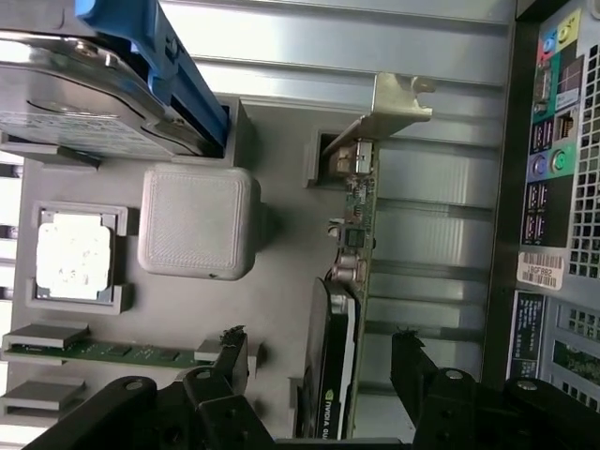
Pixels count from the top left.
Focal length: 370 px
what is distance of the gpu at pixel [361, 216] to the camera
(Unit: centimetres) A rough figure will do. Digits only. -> 17
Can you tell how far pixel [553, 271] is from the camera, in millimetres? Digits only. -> 190
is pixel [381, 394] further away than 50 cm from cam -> no
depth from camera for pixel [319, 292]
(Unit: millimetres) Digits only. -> 188
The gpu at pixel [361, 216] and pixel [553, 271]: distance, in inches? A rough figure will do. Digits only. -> 4
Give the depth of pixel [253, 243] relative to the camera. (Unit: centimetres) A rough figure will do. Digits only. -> 10
